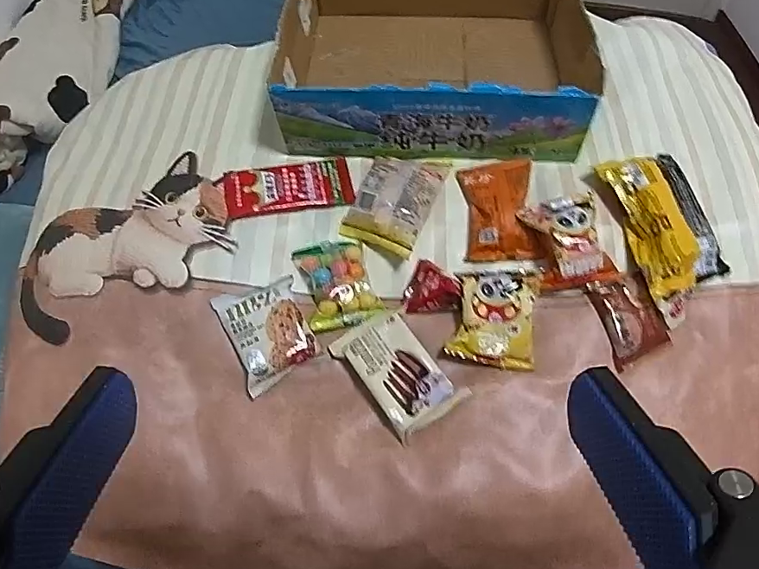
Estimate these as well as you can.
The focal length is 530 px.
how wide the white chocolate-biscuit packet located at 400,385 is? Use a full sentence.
Edge to edge, the white chocolate-biscuit packet located at 400,385 spans 69 millimeters.
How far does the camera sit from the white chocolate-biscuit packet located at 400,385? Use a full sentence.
From the viewpoint of this photo, the white chocolate-biscuit packet located at 400,385 is 493 millimeters away.
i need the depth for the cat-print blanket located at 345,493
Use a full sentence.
The camera depth at the cat-print blanket is 460 millimeters.
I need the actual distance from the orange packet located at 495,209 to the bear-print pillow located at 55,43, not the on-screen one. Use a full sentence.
The vector from the orange packet located at 495,209 to the bear-print pillow has a length of 1036 millimeters.
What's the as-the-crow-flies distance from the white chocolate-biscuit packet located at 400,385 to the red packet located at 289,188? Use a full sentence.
The vector from the white chocolate-biscuit packet located at 400,385 to the red packet located at 289,188 has a length of 249 millimeters.
